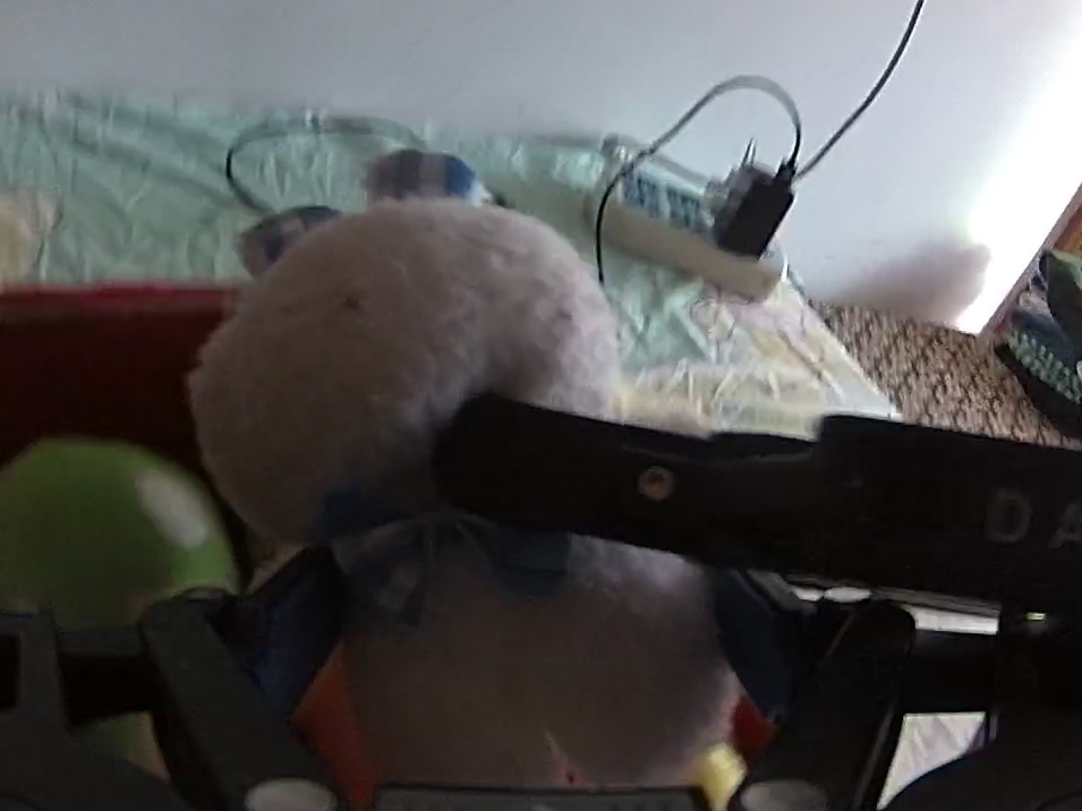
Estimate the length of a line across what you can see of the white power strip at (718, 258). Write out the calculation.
Actual size ≈ 15.3 cm
Edges: (604, 220), (781, 280)
Apparent size = √((781 - 604)² + (280 - 220)²) = 187 px
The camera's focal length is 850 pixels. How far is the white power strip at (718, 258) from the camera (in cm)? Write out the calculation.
Depth = focal length × actual size / apparent size = 850 × 15.3 / 187 = 69.5 cm
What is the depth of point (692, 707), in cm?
11.8
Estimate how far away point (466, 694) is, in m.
0.117
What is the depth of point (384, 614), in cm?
12.3
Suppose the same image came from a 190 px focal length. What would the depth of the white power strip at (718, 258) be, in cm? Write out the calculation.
Depth = focal length × actual size / apparent size = 190 × 15.3 / 187 = 15.5 cm
